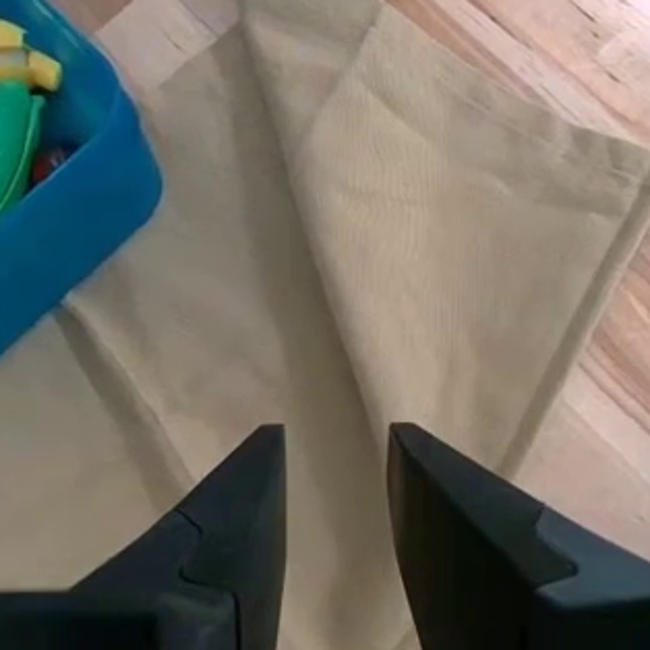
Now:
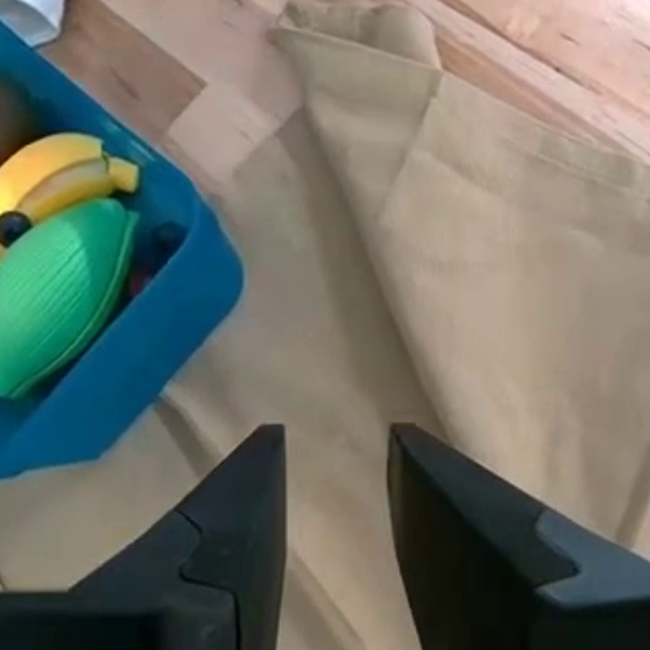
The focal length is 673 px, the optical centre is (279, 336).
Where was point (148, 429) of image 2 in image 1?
[44, 334]
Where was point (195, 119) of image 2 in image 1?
[128, 23]
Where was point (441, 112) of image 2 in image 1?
[378, 43]
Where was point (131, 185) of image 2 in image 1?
[52, 83]
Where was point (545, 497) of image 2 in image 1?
[435, 430]
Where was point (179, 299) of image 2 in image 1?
[88, 194]
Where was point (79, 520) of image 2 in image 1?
out of view
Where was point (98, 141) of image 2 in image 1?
[19, 31]
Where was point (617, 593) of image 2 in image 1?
on the gripper
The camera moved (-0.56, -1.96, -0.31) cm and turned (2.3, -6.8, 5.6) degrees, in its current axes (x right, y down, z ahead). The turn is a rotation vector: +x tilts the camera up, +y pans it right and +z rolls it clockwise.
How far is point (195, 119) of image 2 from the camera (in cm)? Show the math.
Same point in image 1: (128, 23)
Lens distortion: small
Corrected for the turn = (128, 23) rotated by (-2.3, 6.8, -5.6) degrees = (185, 73)
Parallax in y = 73 - 119 = -46 px
Pixels from centre = 73 - 336 = -263 px
Depth = (focal length · move down - pixels from centre · move ahead) / parallax = (673 · (-1.96) - (-263) · (-0.31)) / (-46) = (-1319.08 - 81.53) / (-46) = -1400.61 / (-46) = 30.4 cm
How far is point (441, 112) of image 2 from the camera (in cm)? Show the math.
Same point in image 1: (378, 43)
Lens distortion: small
Corrected for the turn = (378, 43) rotated by (-2.3, 6.8, -5.6) degrees = (431, 56)
Parallax in y = 56 - 112 = -56 px
Pixels from centre = 56 - 336 = -280 px
Depth = (focal length · move down - pixels from centre · move ahead) / parallax = (673 · (-1.96) - (-280) · (-0.31)) / (-56) = (-1319.08 - 86.8) / (-56) = -1405.88 / (-56) = 25.1 cm
